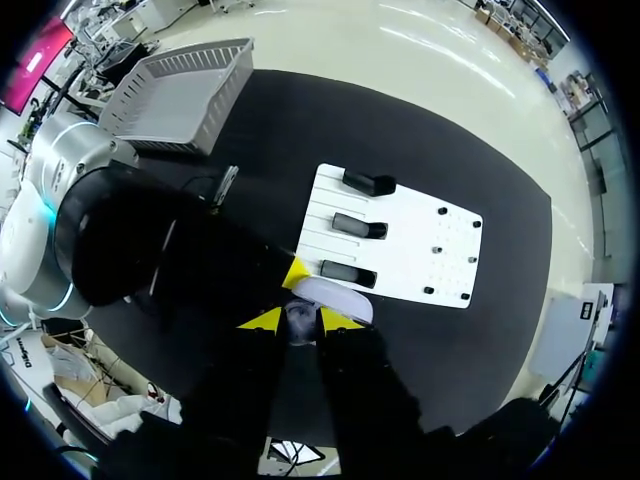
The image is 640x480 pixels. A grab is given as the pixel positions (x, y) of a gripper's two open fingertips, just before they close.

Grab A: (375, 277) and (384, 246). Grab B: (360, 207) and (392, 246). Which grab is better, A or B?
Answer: B

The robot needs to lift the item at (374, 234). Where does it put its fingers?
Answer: [[352, 244], [359, 213]]

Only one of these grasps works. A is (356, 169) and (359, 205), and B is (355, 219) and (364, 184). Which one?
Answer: A

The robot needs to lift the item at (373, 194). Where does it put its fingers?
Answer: [[363, 204], [365, 172]]

